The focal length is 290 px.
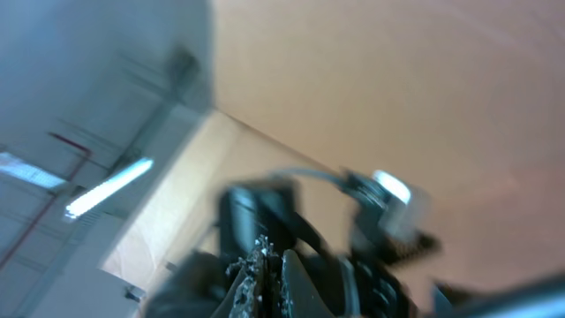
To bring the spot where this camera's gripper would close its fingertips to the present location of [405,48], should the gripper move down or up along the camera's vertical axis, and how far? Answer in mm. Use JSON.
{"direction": "up", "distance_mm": 223}

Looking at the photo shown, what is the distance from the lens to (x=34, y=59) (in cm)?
238.3

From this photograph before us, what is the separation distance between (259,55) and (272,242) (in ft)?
1.777

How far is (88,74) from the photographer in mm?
2870

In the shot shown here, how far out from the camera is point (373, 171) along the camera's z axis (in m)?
0.884

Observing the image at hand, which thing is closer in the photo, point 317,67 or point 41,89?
point 317,67

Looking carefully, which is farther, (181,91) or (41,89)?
(181,91)

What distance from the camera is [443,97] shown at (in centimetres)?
54.0

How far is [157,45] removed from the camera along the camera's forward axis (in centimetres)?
294.7

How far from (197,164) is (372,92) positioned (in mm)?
722

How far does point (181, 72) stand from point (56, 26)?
116.8 cm

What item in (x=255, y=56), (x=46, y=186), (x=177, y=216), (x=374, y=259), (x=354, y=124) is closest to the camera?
(x=374, y=259)

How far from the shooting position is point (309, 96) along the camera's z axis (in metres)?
0.716

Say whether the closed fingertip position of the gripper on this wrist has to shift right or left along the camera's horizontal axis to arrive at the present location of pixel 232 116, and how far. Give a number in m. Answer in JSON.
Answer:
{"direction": "left", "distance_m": 0.165}

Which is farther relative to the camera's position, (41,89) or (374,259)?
(41,89)

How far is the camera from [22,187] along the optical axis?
285.9 cm

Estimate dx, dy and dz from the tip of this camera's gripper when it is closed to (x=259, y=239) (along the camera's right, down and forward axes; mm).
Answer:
(-16, 28, 125)

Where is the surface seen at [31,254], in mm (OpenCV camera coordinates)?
(-2565, 1000, 2927)

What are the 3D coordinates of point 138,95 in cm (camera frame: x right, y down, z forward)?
(-166.2, -72.3, 333.5)

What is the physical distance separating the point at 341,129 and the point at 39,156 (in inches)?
127.64

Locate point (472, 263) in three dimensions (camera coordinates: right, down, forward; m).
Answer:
(0.418, 0.230, 0.617)

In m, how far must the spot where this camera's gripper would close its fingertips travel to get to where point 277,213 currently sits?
0.125

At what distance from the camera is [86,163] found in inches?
123.12

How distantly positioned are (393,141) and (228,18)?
1.591ft

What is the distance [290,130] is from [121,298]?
308.3 centimetres

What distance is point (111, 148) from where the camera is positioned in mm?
3208

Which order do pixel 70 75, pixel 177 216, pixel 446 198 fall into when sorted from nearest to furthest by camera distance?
pixel 446 198 → pixel 177 216 → pixel 70 75
